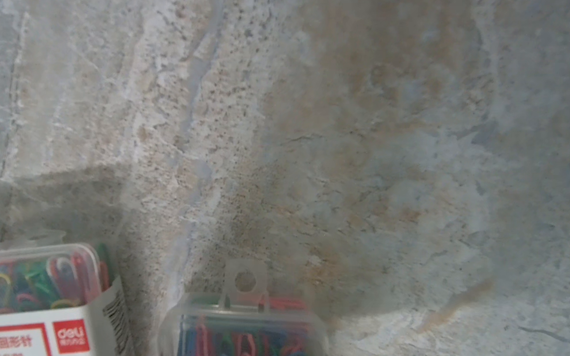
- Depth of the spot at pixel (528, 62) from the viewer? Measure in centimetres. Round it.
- 11cm.
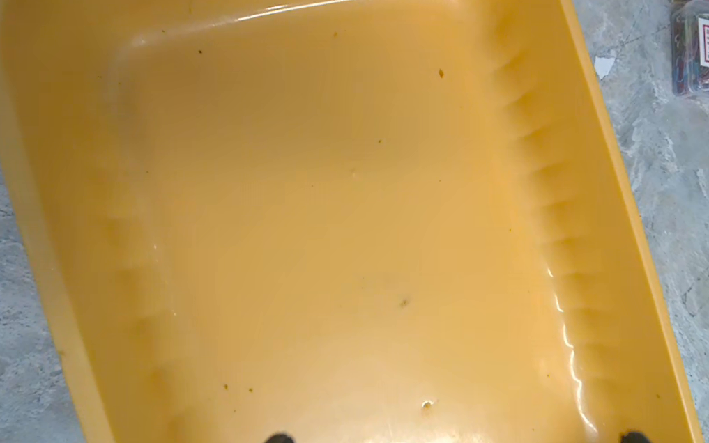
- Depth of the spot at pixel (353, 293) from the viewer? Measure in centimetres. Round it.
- 27cm.
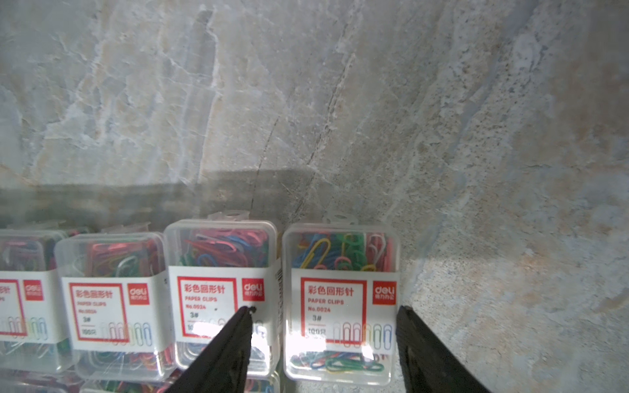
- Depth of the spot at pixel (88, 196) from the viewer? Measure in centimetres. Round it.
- 13cm.
